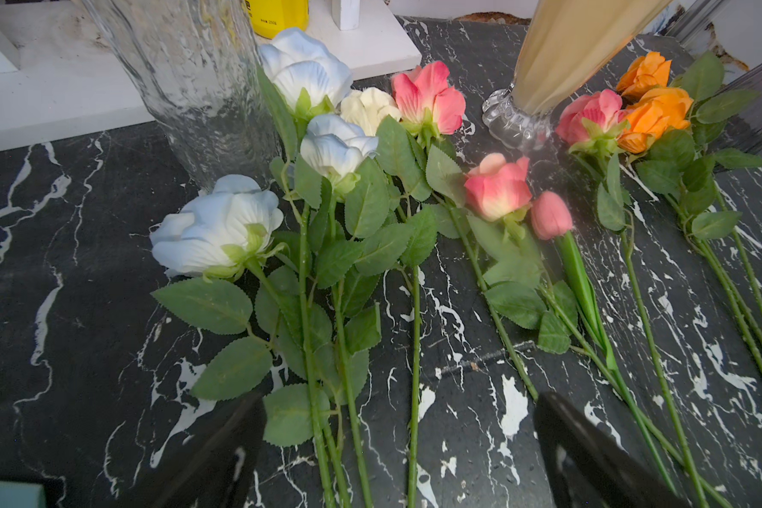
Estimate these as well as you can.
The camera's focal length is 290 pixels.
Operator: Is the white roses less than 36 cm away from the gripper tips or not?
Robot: Yes.
